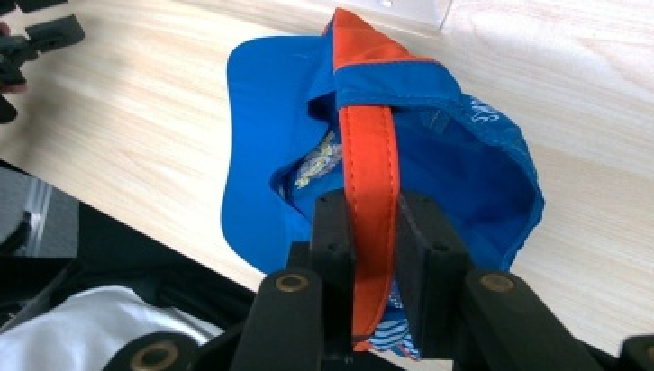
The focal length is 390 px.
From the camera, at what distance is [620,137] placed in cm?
24.0

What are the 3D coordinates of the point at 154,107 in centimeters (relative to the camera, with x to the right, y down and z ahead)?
(-16.3, -7.4, 37.5)

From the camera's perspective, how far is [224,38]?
0.344 metres

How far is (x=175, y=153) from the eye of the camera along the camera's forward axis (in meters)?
0.368

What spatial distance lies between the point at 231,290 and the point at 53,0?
12.97 inches

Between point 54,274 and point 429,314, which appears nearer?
point 429,314

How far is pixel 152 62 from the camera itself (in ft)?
1.226

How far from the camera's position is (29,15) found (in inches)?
17.04

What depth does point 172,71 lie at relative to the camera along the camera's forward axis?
36.6cm

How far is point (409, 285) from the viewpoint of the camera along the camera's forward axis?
0.279ft

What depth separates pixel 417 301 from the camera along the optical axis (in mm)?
79

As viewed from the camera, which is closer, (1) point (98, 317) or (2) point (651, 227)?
(2) point (651, 227)

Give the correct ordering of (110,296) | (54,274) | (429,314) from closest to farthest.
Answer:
(429,314), (110,296), (54,274)

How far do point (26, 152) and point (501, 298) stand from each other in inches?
20.97

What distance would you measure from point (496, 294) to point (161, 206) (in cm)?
36.2

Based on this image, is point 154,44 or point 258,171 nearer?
point 258,171

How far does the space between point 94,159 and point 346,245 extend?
411mm

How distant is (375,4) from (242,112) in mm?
122

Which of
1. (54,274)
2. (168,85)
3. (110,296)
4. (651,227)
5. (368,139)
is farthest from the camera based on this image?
(54,274)

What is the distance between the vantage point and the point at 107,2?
15.44 inches

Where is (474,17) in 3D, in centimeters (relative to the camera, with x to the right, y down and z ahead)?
(10.1, -11.6, 26.8)

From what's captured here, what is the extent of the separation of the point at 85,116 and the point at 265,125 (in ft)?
0.798

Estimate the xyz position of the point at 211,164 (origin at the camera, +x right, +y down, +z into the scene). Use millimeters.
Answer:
(-103, -18, 353)
